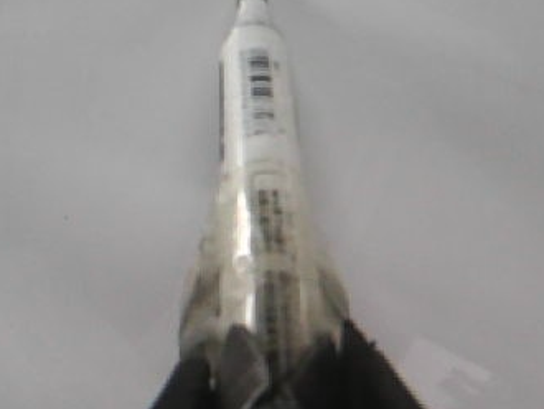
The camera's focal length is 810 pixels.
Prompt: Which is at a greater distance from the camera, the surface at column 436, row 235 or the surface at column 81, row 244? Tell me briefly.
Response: The surface at column 81, row 244 is the more distant one.

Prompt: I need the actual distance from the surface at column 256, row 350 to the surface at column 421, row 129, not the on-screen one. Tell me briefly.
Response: It's about 9.7 cm.

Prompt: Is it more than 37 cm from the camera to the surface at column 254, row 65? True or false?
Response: false

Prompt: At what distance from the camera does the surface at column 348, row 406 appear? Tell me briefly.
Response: About 9.5 cm from the camera.

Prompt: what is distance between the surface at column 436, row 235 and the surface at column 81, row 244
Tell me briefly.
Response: Roughly 11.0 cm.

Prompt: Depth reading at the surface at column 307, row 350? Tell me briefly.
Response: 10.3 cm or so.

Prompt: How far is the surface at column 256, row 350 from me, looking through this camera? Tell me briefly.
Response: Its depth is about 10.1 cm.

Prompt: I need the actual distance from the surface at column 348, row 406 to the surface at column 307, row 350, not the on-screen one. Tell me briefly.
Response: 1.0 cm or so.

